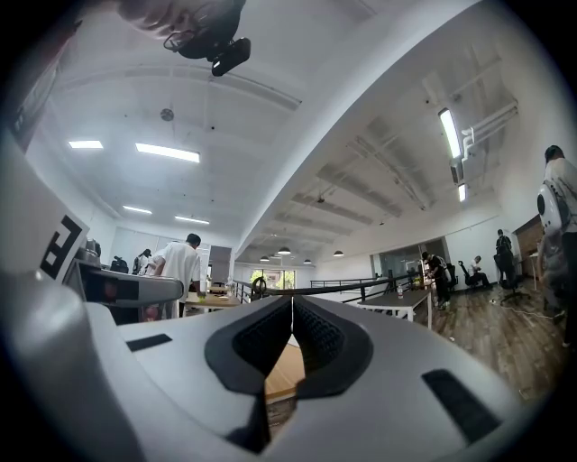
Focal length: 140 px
What's the camera depth reading for pixel 351,265? About 23.1 feet.
Of pixel 350,161 and pixel 179,195, which one is farther from the camera? Pixel 179,195.
Tell me how far into the scene pixel 186,160 sits, measured from the camera. About 9.0 feet.
i need the depth for pixel 174,194 About 13.2 feet.
Which object lies further away from the lens, pixel 223,143 or pixel 398,247? Pixel 398,247.
